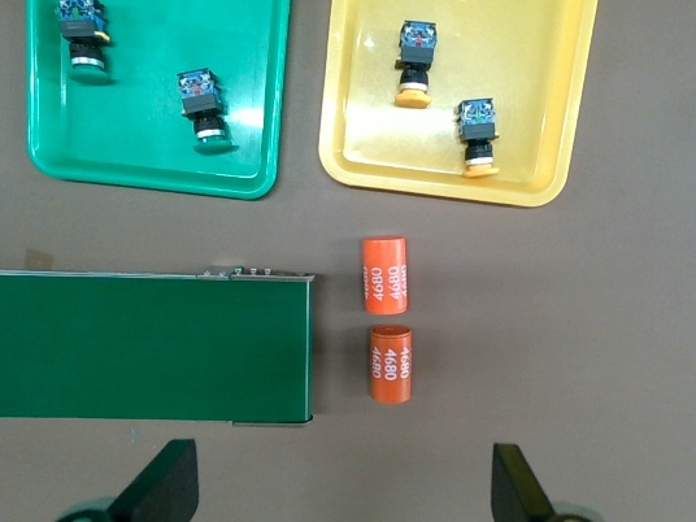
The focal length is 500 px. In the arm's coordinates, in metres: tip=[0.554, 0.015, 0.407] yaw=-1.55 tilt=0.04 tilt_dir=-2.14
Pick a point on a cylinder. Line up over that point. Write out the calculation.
Cylinder: at (392, 357)
Where the gripper would land: (356, 274)
Gap right in the image ≈ 0.038 m
Gap up in the image ≈ -0.087 m
Image right, in the arm's axes = (cos(yaw), sin(yaw)) = (cos(-1.55), sin(-1.55)) = (0.021, -1.000)
Image up, in the arm's axes = (-sin(yaw), cos(yaw)) = (1.000, 0.021)
Move = gap right × image right + gap up × image up = 0.038 × (0.021, -1.000) + (-0.087) × (1.000, 0.021) = (-0.086, -0.040) m
New position = tip + move = (0.554, 0.015) + (-0.086, -0.040) = (0.468, -0.025) m
Distance to move = √((-0.086)² + (-0.040)²) = 0.095 m
Already lined up (within 0.02 m)? 0.095 ≥ 0.02, so no
